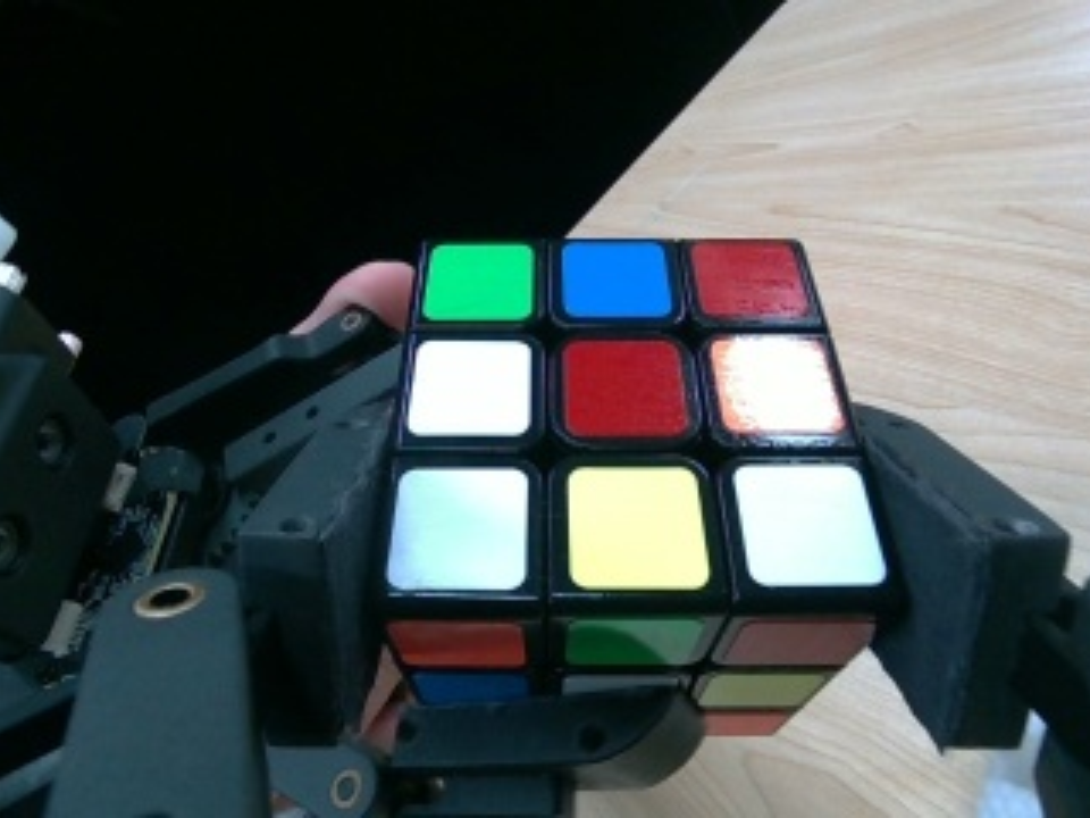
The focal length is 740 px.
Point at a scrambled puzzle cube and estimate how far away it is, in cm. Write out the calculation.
Pixel: (638, 540)
Opposite edges: (393, 487), (870, 487)
Size in pixels = 870 − 393 = 477 px
True size ≈ 5.1 cm
Depth = focal length × true size / size in pixels = 740 × 5.1 / 477 = 7.9 cm
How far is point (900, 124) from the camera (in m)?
0.366
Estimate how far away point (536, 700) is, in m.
0.099
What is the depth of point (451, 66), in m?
1.046
